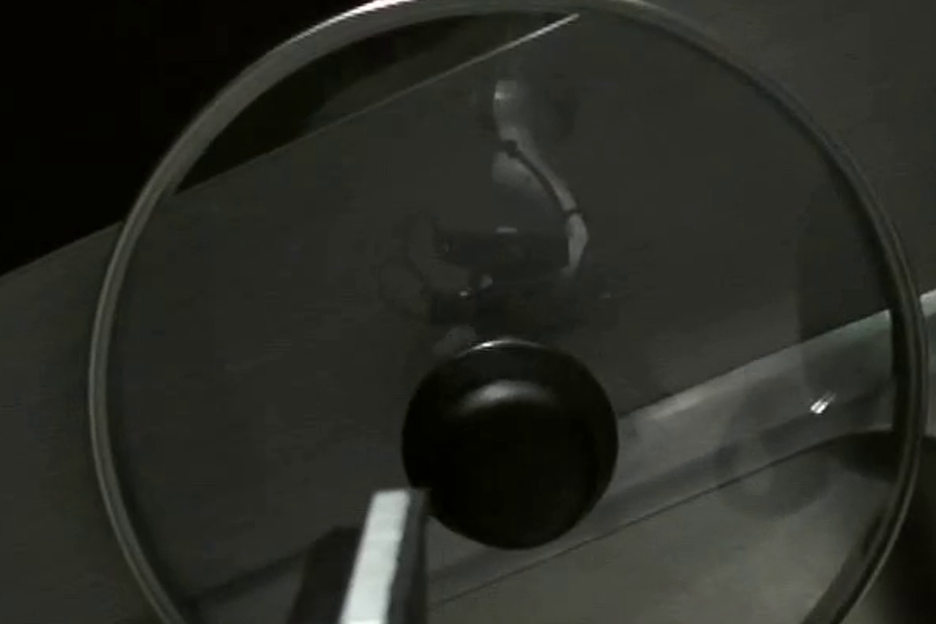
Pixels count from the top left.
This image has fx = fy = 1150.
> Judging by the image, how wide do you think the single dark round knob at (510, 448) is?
around 5.5 cm
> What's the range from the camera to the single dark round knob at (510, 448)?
around 29.1 cm
